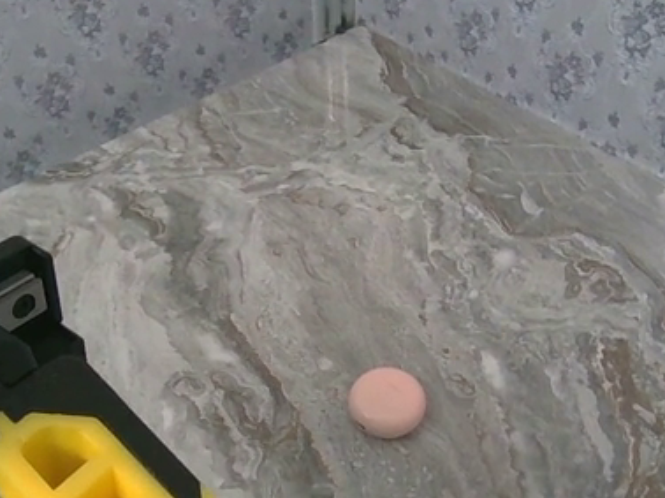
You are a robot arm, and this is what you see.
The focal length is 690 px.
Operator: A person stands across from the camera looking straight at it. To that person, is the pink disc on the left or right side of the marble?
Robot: right
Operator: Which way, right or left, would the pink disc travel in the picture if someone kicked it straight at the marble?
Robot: right
